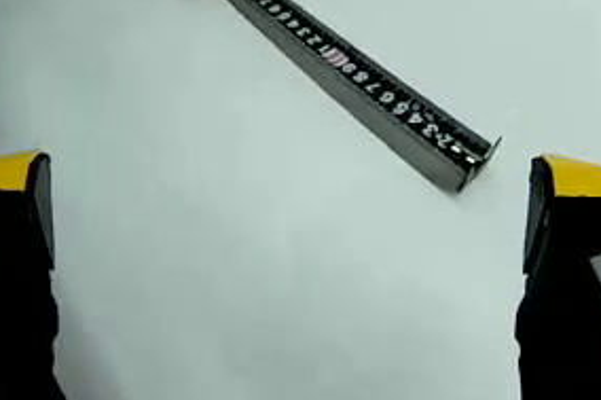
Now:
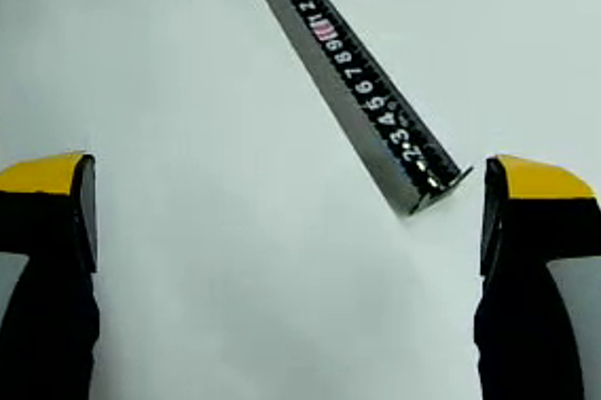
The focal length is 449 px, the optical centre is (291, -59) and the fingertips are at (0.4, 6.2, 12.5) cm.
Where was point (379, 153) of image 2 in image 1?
[418, 148]
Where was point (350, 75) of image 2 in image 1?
[372, 90]
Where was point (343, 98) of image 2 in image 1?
[373, 113]
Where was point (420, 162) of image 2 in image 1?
[454, 146]
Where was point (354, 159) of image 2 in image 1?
[395, 161]
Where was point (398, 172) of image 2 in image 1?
[440, 160]
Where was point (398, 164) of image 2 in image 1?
[437, 152]
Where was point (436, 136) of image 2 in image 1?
[461, 121]
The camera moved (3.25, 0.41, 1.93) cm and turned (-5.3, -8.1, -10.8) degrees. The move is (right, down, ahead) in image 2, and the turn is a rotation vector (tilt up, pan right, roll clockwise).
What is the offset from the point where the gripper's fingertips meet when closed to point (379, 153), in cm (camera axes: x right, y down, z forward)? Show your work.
In image 1: (418, 148)
Lens distortion: large, but it has little effect on this depth
With the camera's turn undone = (418, 148) rotated by (5.3, 8.1, 10.8) degrees = (444, 133)
Parallax in x = 444 - 379 = 65 px
Pixels from centre = 444 - 291 = 153 px
Depth = (focal length · move right - pixels from centre · move ahead) / parallax = (449 · 3.25 - 153 · 1.93) / 65 = (1459.25 - 295.29) / 65 = 1163.96 / 65 = 17.9 cm
Right of the camera ≈ 3.9 cm
Down from the camera ≈ 9.4 cm
From the fingertips = (right, down, depth) - fingertips = (3.9, 9.4, 17.9) - (0.4, 6.2, 12.5) = (3.5, 3.2, 5.4) cm
Between the fingers? no
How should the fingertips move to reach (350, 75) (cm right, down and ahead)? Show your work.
In image 1: (372, 90)
Lens distortion: small
With the camera's turn undone = (372, 90) rotated by (5.3, 8.1, 10.8) degrees = (410, 68)
Parallax in x = 410 - 350 = 60 px
Pixels from centre = 410 - 291 = 119 px
Depth = (focal length · move right - pixels from centre · move ahead) / parallax = (449 · 3.25 - 119 · 1.93) / 60 = (1459.25 - 229.67) / 60 = 1229.58 / 60 = 20.5 cm
Right of the camera ≈ 2.8 cm
Down from the camera ≈ 6.4 cm
From the fingertips = (right, down, depth) - fingertips = (2.8, 6.4, 20.5) - (0.4, 6.2, 12.5) = (2.4, 0.2, 8.0) cm
Between the fingers? no
